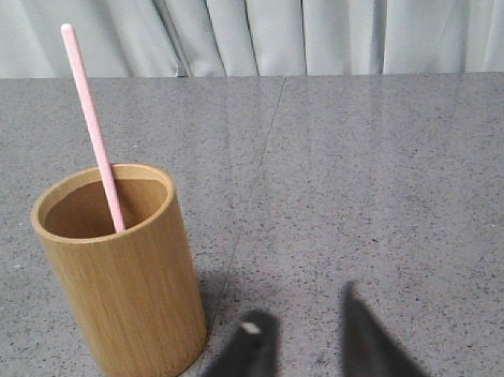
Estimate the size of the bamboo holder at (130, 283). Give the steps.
Real size ≈ 14.9 cm
Opposite edges: (87, 169), (179, 373)
Apparent size = √((179 - 87)² + (373 - 169)²) = 224 px
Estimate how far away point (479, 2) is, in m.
0.690
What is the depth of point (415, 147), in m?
0.587
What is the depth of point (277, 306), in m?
0.410
